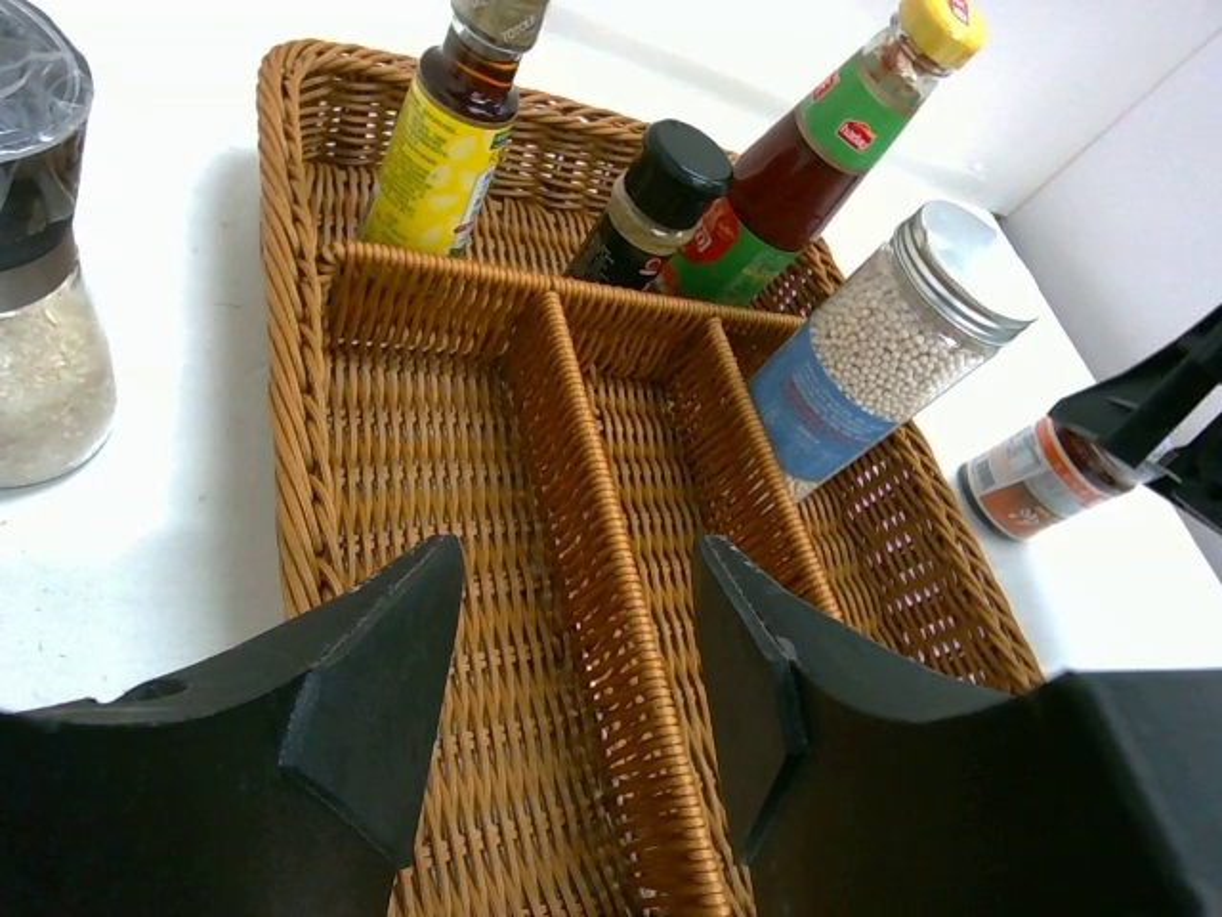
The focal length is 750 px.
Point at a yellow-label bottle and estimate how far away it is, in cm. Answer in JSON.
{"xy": [461, 106], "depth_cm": 24.9}
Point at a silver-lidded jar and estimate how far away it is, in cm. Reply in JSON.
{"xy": [944, 295], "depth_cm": 25.1}
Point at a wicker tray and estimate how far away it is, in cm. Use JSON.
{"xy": [566, 425], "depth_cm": 28.3}
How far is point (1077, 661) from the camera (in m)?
0.44
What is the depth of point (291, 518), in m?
0.20
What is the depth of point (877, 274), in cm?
27.1
